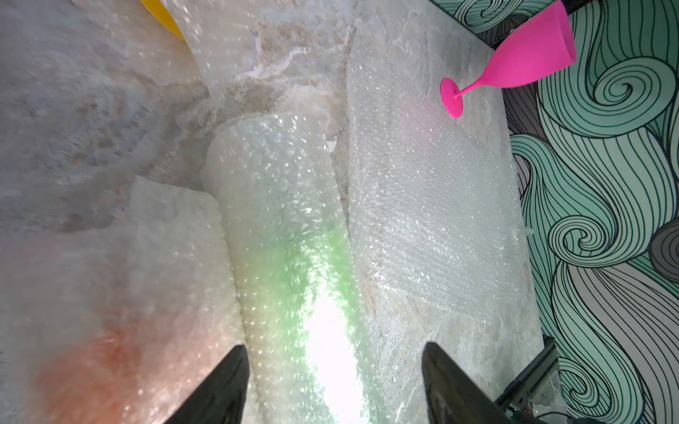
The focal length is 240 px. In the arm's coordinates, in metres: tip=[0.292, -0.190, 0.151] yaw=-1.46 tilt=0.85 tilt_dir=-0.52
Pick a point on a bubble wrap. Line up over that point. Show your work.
Bubble wrap: at (267, 174)
Where the gripper would land: (271, 315)
Offset right in the image ≈ -0.013 m
Offset up in the image ≈ 0.085 m
Image right, in the arm's axes = (cos(yaw), sin(yaw)) = (cos(-1.46), sin(-1.46)) = (0.111, -0.994)
Image up, in the arm's axes = (-sin(yaw), cos(yaw)) = (0.994, 0.111)
Move = offset right × image right + offset up × image up = -0.013 × (0.111, -0.994) + 0.085 × (0.994, 0.111) = (0.083, 0.022) m
Target = tip + move = (0.292, -0.190) + (0.083, 0.022) = (0.375, -0.168) m
Distance to move = √(0.083² + 0.022²) = 0.086 m
Lined up before the move (within 0.02 m)? 0.086 ≥ 0.02, so no
